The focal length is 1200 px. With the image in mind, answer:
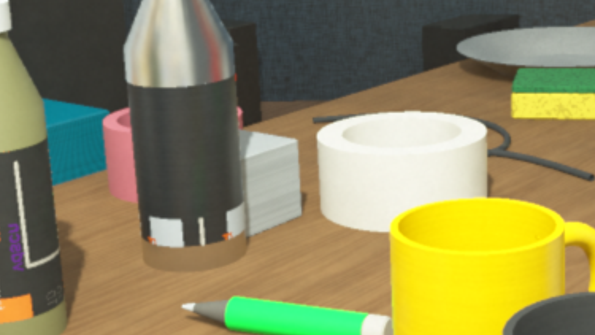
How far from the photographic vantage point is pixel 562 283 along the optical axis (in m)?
0.460

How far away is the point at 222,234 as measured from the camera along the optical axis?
26.56 inches

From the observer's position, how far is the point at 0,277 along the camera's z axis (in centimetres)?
57.5

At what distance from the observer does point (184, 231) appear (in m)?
0.667

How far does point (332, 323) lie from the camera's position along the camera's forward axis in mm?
561

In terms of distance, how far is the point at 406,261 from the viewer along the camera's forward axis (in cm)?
45.3

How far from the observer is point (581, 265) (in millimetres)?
647

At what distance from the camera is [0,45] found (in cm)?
56.3

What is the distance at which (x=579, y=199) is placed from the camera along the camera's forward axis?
759 millimetres
